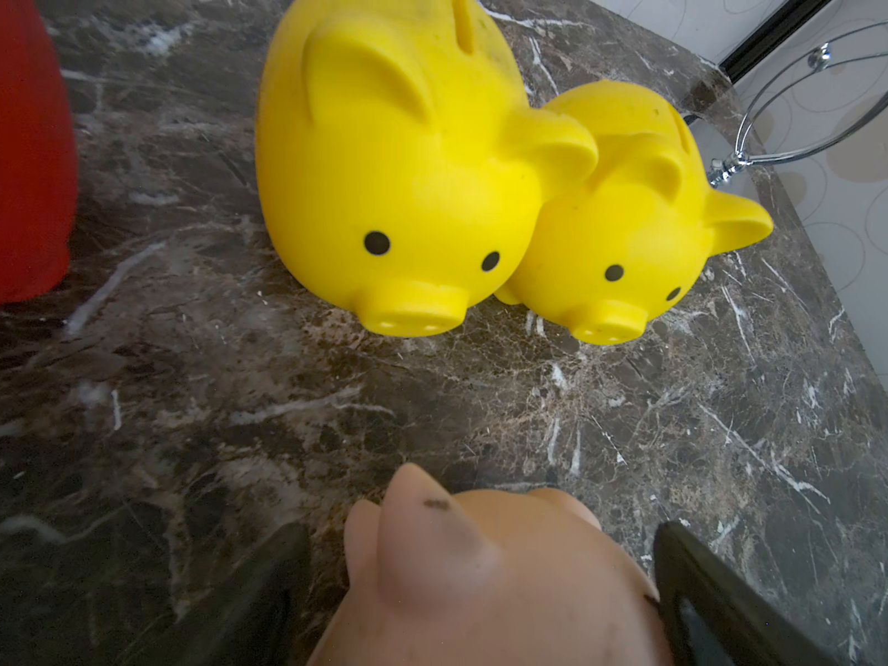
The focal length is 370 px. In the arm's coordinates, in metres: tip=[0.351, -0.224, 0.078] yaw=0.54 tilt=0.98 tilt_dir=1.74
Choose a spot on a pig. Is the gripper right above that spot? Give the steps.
Pig: pixel (414, 165)
Spot straight below the gripper: (397, 530)
Error right in the picture ~ -0.031 m, ignoring height (the point only appears right of the landing spot because of the viewpoint)
Error up in the picture ~ 0.084 m
Picture right, in the arm's axes = (cos(yaw), sin(yaw)) = (cos(0.54), sin(0.54)) = (0.858, 0.514)
Picture up, in the arm's axes = (-sin(yaw), cos(yaw)) = (-0.514, 0.858)
Move = error right * picture right + error up * picture up = -0.031 * (0.858, 0.514) + 0.084 * (-0.514, 0.858) = (-0.070, 0.056) m
Goal = tip + move = (0.351, -0.224) + (-0.070, 0.056) = (0.281, -0.168) m
Length of the move = sqrt((-0.070)**2 + 0.056**2) = 0.090 m
Lined up (within 0.02 m)? 0.090 >= 0.02, so no
